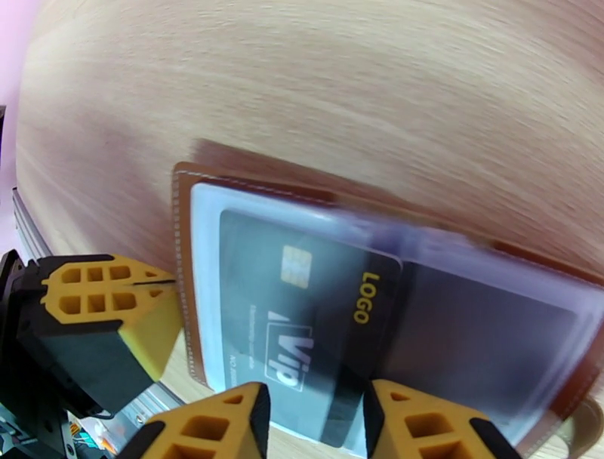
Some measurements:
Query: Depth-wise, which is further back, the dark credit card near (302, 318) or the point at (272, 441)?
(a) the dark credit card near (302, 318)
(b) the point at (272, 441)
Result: b
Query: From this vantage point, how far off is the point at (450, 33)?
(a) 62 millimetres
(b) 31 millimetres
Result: a
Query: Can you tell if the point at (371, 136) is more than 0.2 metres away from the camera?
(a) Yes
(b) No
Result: b
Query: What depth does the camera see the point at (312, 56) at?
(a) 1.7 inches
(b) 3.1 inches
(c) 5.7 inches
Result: b
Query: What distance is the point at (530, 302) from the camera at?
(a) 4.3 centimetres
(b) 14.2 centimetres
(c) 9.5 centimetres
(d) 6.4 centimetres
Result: d
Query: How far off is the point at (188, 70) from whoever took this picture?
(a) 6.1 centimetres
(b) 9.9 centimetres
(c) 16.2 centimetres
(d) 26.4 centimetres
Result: b
